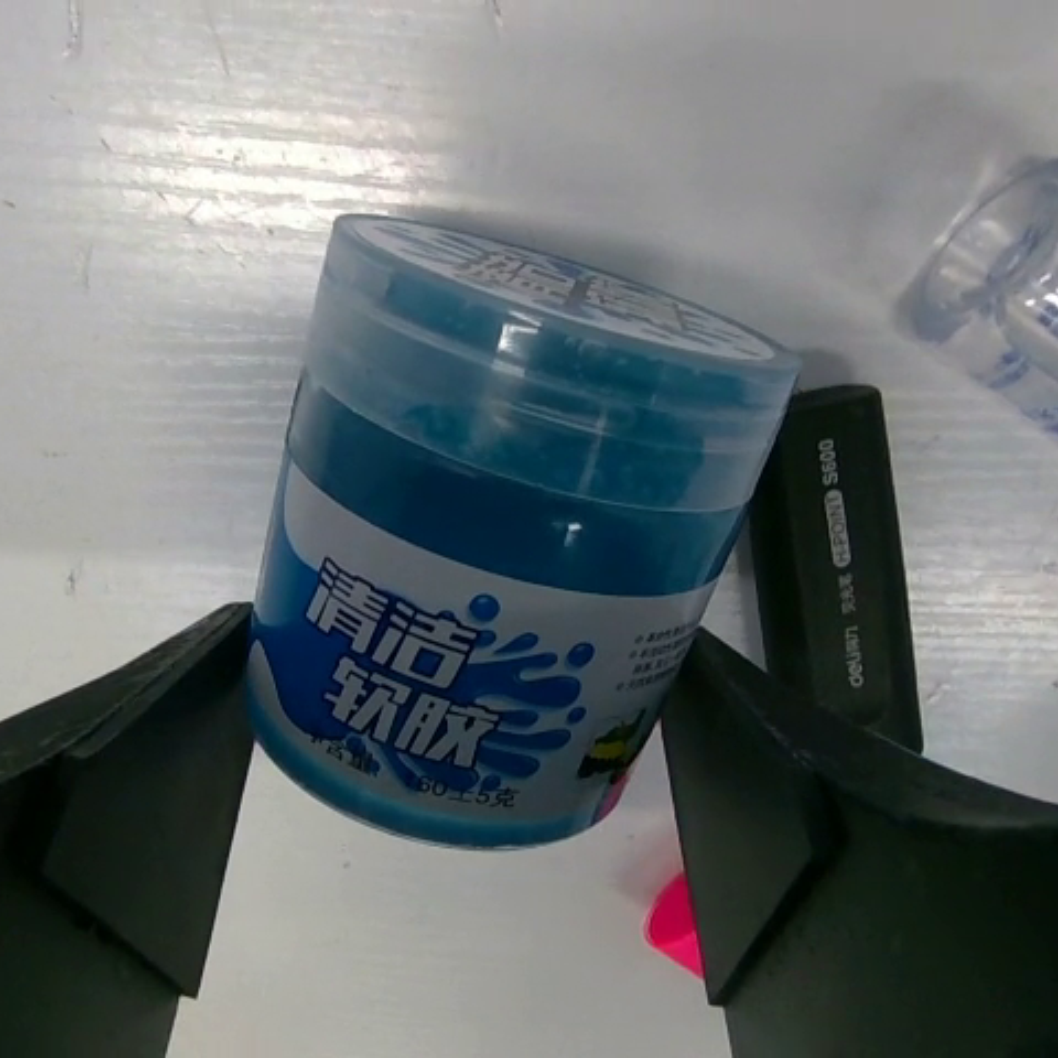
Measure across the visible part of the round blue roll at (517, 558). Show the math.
Physical size ≈ 6.0 cm
Endpoints: (279, 479), (699, 619)
Apparent size = sqrt((699 - 279)^2 + (619 - 479)^2) = 443 px
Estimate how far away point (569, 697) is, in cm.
11.0
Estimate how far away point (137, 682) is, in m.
0.106
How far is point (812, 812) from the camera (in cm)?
7.6
